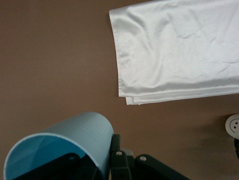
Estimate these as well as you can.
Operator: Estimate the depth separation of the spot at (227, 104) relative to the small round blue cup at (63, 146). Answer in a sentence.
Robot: The additional distance from the camera to the spot at (227, 104), beyond the small round blue cup at (63, 146), is 36.0 centimeters.
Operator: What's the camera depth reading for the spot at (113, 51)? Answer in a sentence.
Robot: Relative to the camera, the spot at (113, 51) sits at a depth of 54.3 centimeters.
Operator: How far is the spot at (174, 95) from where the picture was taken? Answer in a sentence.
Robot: The distance from the camera to the spot at (174, 95) is 53.6 centimeters.
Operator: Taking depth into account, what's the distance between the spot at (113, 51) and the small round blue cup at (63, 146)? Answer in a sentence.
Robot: From the spot at (113, 51) to the small round blue cup at (63, 146) it is 43.6 centimeters.
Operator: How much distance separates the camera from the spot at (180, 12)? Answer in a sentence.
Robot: The spot at (180, 12) has a depth from the camera of 48.9 centimeters.
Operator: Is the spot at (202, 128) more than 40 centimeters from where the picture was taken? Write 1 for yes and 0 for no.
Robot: 1
